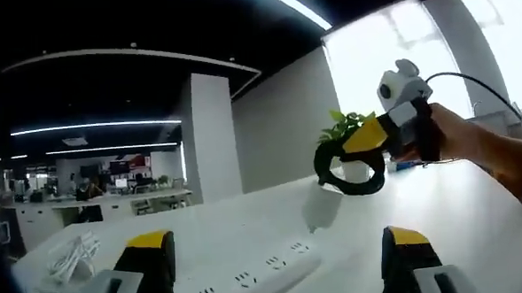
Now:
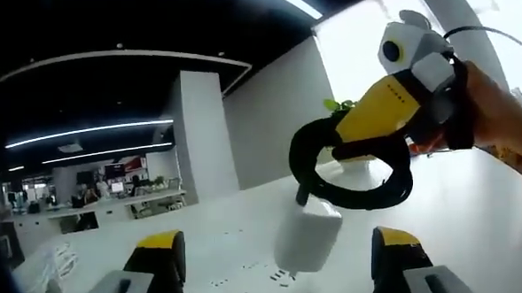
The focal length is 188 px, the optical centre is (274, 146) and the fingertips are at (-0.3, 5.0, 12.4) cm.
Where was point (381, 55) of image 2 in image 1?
[379, 93]
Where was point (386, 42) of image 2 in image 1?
[383, 84]
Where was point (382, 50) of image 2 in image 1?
[379, 90]
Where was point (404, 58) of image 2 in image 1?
[393, 98]
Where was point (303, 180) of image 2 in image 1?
[324, 177]
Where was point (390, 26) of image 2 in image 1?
[386, 73]
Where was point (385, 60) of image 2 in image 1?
[381, 97]
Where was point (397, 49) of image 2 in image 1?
[389, 90]
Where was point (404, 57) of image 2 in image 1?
[393, 97]
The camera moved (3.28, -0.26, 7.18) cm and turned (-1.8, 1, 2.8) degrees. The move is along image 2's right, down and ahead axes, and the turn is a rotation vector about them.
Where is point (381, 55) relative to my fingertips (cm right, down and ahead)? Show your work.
In image 1: (379, 93)
Lens distortion: too large to triangulate
Estimated depth ≈ 15.7 cm
Right of the camera ≈ 11.2 cm
Down from the camera ≈ -9.6 cm
From the fingertips = (right, down, depth) - fingertips = (11.2, -9.6, 15.7) - (-0.3, 5.0, 12.4) = (11.5, -14.6, 3.3) cm
Between the fingers? no
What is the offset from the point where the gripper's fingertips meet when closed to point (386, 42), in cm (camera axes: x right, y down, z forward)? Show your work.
In image 1: (383, 84)
Lens distortion: too large to triangulate
Estimated depth ≈ 14.2 cm
Right of the camera ≈ 11.3 cm
Down from the camera ≈ -10.5 cm
From the fingertips = (right, down, depth) - fingertips = (11.3, -10.5, 14.2) - (-0.3, 5.0, 12.4) = (11.6, -15.5, 1.8) cm
Between the fingers? no
